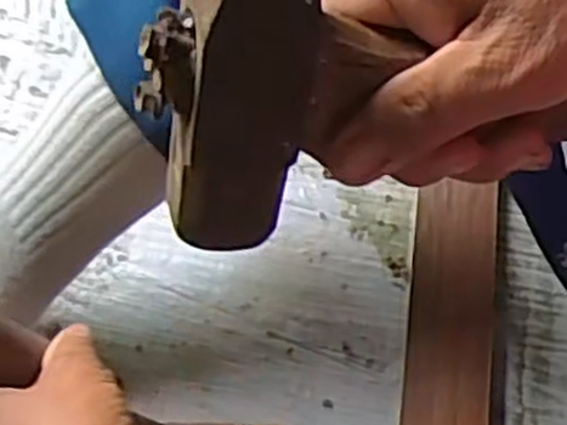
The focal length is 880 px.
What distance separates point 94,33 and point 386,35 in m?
0.213

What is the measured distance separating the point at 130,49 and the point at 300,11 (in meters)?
0.213

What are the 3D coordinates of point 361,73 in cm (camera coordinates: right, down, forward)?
(2.1, -3.8, 23.7)

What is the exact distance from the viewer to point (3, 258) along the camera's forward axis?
46.4cm

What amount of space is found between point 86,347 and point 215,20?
0.192 m

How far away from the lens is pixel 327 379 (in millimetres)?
519

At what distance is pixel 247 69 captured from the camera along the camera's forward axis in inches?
8.65

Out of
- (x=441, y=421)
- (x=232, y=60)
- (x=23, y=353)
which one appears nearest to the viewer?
(x=232, y=60)

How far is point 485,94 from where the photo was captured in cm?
23.1

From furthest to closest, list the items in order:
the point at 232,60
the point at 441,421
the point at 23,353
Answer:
1. the point at 441,421
2. the point at 23,353
3. the point at 232,60

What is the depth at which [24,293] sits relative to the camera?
46.9 cm

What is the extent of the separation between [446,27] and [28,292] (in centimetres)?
30.6

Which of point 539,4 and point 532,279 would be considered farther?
point 532,279

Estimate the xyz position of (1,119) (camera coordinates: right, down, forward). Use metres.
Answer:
(-0.188, -0.062, 0.597)

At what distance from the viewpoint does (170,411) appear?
0.512 m

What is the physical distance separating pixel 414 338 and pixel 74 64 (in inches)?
9.94

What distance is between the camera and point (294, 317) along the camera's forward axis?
0.535m

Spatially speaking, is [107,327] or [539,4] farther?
[107,327]

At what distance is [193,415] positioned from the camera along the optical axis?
0.511m

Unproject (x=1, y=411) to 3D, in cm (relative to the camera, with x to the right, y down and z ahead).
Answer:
(-10.3, 7.3, 32.7)

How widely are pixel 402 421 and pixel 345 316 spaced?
7.2 cm

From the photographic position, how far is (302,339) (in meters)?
0.530

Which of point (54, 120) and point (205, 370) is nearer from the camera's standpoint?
point (54, 120)
